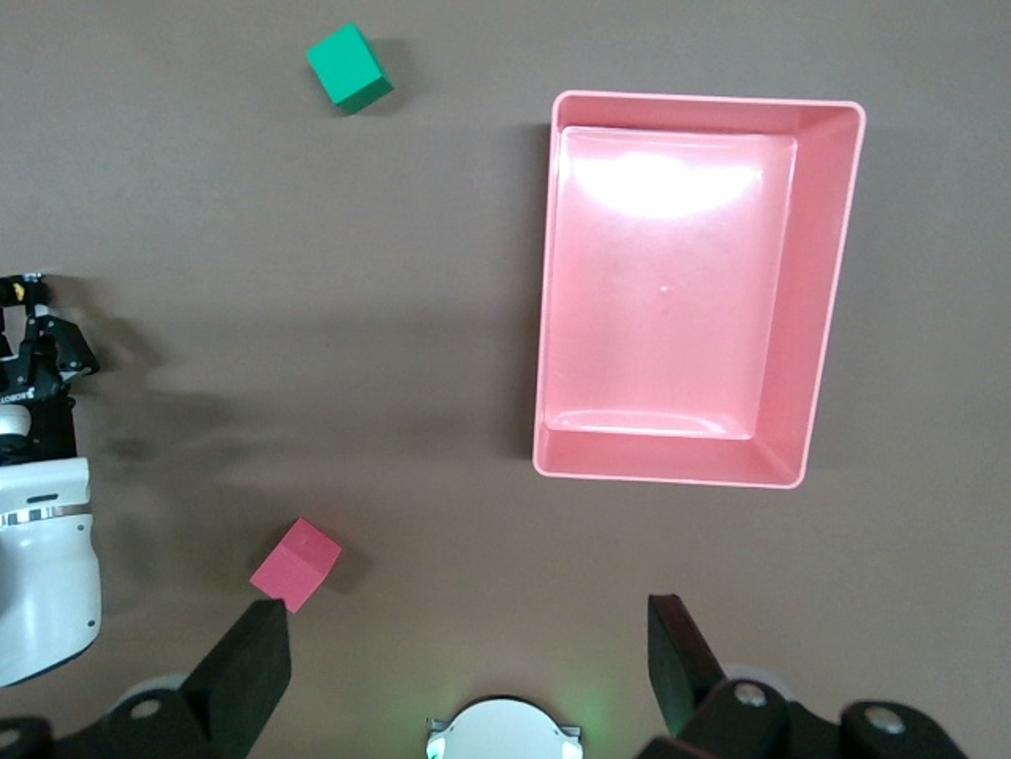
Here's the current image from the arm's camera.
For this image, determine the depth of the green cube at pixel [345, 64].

52.0 cm

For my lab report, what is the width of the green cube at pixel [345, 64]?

5.2 cm

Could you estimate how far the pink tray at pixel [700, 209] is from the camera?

58.4 cm

